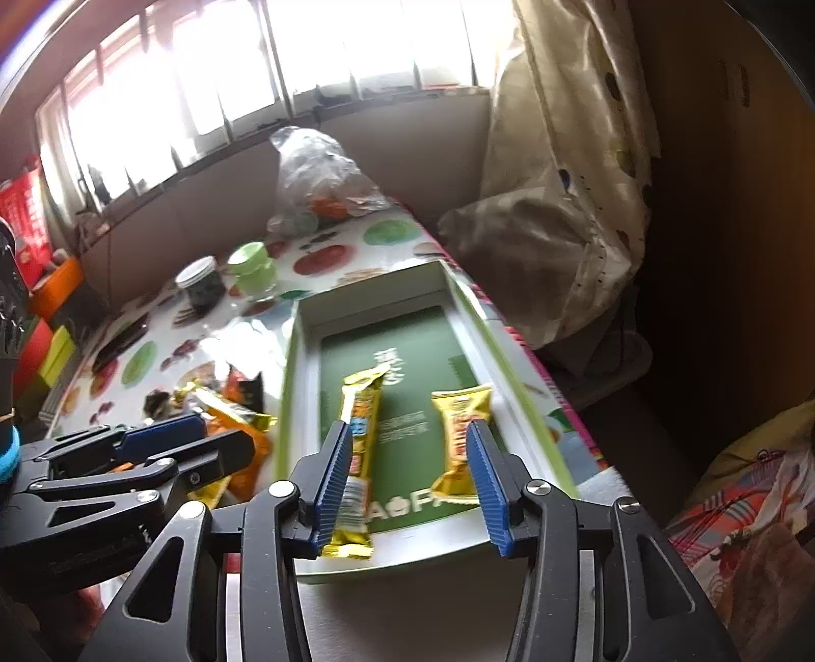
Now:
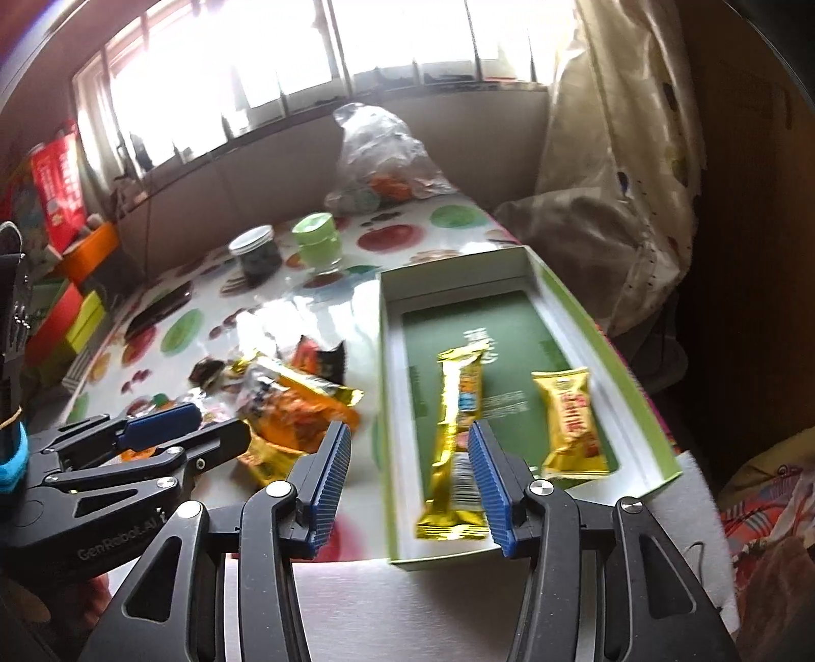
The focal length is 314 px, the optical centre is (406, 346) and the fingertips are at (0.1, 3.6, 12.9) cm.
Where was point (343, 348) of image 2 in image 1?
[261, 377]
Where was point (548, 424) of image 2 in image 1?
[446, 445]
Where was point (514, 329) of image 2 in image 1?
[425, 347]
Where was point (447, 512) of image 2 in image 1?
[336, 531]
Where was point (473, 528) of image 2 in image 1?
[359, 548]
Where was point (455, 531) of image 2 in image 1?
[344, 550]
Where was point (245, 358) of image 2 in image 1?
[186, 388]
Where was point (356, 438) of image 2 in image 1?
[267, 462]
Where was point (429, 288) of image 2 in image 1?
[348, 310]
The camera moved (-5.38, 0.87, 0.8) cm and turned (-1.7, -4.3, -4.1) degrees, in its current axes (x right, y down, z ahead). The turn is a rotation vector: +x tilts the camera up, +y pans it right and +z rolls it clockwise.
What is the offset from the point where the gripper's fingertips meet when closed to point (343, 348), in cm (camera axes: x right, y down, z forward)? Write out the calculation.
In image 1: (261, 377)
Lens distortion: too large to triangulate
Depth by eye ≈ 24.0 cm
Right of the camera = (x − centre x) × depth ÷ focal length = (343 − 406) × 24.0 ÷ 314 = -4.8 cm
Down from the camera = (y − centre y) × depth ÷ focal length = (348 − 346) × 24.0 ÷ 314 = 0.2 cm
From the fingertips = (right, down, depth) − fingertips = (-4.8, 0.2, 24.0) − (0.1, 3.6, 12.9) = (-4.9, -3.4, 11.1) cm
Between the fingers? no
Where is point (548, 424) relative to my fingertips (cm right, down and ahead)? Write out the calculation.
In image 1: (446, 445)
Lens distortion: too large to triangulate
Depth by eye ≈ 17.6 cm
Right of the camera ≈ 8.8 cm
Down from the camera ≈ 4.9 cm
From the fingertips = (right, down, depth) − fingertips = (8.8, 4.9, 17.6) − (0.1, 3.6, 12.9) = (8.7, 1.3, 4.7) cm
Between the fingers? no
